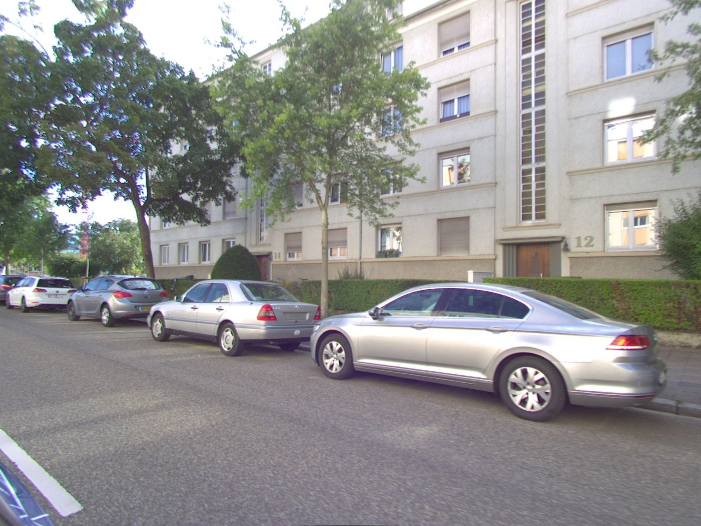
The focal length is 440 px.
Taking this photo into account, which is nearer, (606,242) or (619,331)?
(619,331)

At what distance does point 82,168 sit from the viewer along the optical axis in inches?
610

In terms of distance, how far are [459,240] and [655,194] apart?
738 cm

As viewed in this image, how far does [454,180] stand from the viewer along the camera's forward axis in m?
19.9

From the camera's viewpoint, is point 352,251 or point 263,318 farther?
point 352,251

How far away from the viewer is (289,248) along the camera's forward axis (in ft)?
88.5

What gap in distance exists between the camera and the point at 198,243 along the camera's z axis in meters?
33.6

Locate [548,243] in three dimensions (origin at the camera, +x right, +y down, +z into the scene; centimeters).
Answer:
(756, -72, 1667)

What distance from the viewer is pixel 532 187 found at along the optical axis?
64.8 ft

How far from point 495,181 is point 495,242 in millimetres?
2499

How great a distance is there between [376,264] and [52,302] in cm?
1406

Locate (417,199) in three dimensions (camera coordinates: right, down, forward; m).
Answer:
(3.19, -2.94, 20.85)

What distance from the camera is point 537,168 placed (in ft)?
58.6

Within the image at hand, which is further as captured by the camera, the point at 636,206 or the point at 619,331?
the point at 636,206

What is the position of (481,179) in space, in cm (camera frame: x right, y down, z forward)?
(565, -350, 1885)

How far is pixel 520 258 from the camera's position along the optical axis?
18.2m

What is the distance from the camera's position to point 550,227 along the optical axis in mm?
17192

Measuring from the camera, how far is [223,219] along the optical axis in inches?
1249

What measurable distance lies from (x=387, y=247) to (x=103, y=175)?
14076 millimetres

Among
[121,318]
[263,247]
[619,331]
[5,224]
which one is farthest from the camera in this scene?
[5,224]

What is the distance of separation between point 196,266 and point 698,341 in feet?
103

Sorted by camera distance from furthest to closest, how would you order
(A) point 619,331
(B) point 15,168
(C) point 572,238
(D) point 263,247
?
(D) point 263,247 > (B) point 15,168 > (C) point 572,238 > (A) point 619,331

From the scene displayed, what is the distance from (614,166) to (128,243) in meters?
64.9
